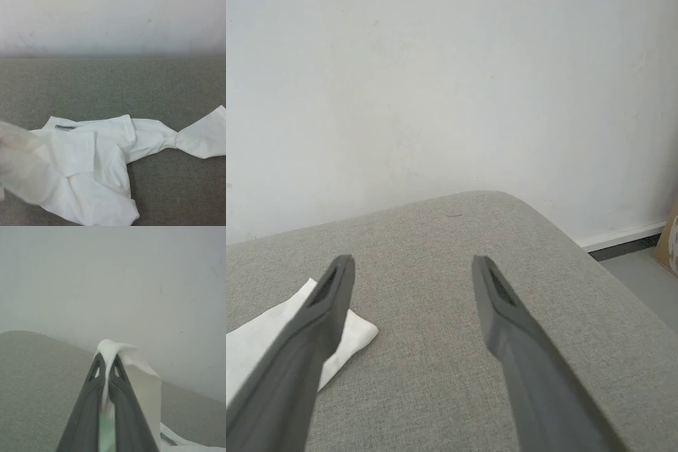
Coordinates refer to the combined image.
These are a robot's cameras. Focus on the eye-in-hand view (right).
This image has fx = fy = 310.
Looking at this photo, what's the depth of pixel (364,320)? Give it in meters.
0.263 meters.
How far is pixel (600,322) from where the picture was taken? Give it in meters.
0.280 meters.
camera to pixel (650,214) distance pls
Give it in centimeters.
82.3 centimeters.
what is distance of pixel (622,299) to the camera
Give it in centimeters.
30.8 centimeters.
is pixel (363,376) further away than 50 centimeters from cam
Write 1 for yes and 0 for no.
0
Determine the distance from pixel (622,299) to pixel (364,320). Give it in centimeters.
23.9 centimeters.
